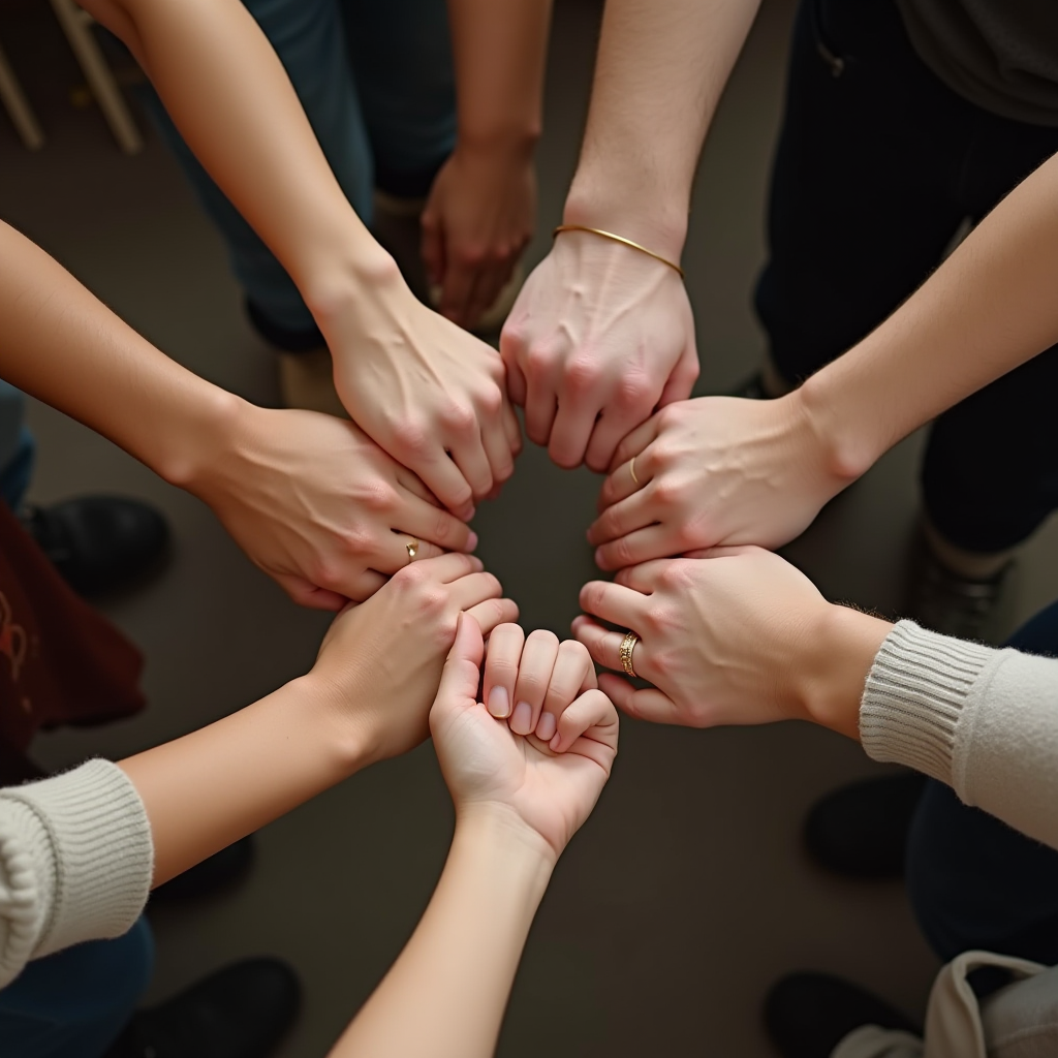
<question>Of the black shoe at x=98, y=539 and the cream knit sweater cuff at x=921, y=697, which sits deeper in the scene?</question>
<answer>the black shoe</answer>
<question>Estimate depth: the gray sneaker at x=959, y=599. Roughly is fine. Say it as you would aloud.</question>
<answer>one hundred sixty-four centimetres</answer>
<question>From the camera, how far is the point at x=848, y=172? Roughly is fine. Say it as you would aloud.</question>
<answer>one hundred thirty-four centimetres</answer>
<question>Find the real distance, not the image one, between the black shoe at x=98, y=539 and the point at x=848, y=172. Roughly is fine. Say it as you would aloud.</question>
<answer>eighty-nine centimetres</answer>
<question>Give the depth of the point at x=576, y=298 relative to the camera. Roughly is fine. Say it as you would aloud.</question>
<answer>one hundred twenty-seven centimetres</answer>
